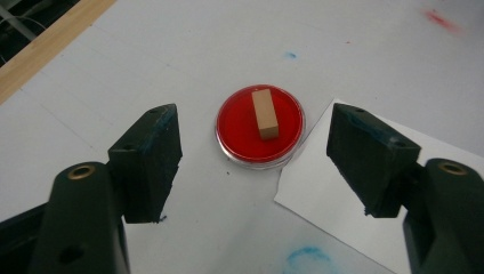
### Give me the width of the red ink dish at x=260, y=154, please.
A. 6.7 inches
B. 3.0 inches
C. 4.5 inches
B.

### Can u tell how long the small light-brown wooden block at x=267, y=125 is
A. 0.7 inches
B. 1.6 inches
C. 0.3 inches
B.

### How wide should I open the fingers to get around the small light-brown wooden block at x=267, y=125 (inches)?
0.6 inches

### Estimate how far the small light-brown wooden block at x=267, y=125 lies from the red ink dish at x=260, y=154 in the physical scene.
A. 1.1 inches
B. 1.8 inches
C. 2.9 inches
A.

